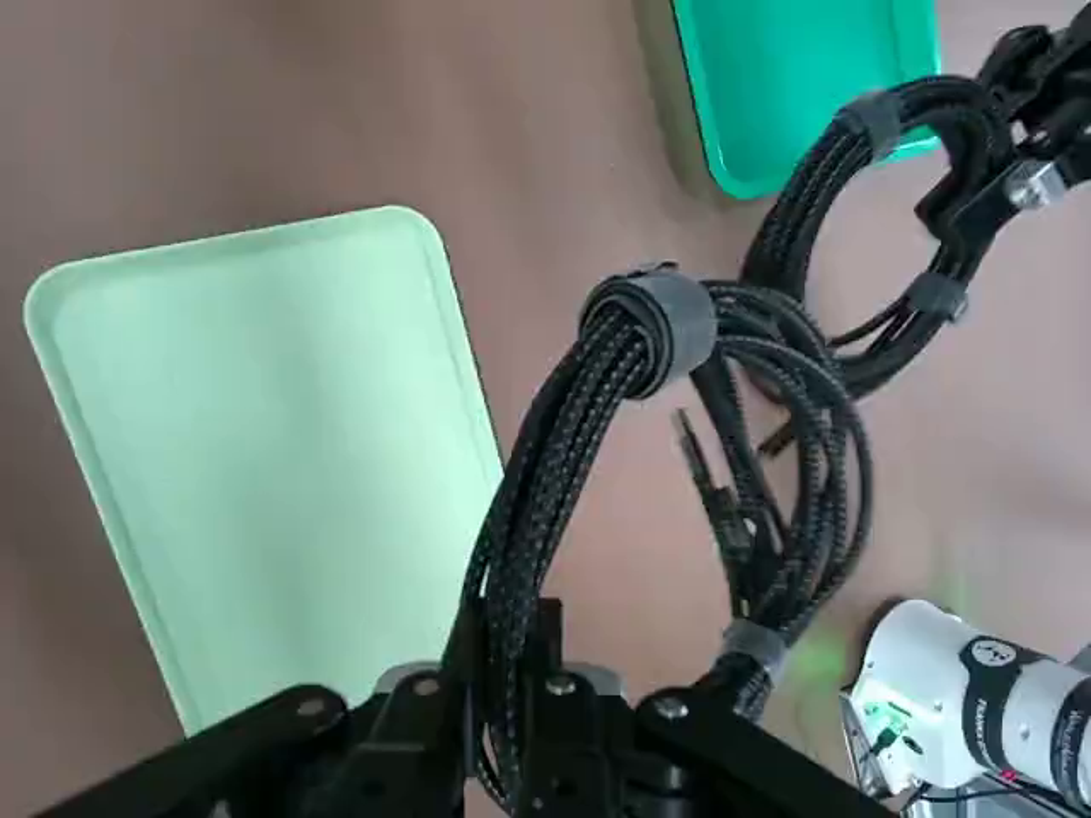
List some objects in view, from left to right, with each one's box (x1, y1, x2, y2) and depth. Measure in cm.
1. light green tray: [26, 208, 501, 733]; 46.2 cm
2. green plastic tray: [673, 0, 939, 199]; 57.9 cm

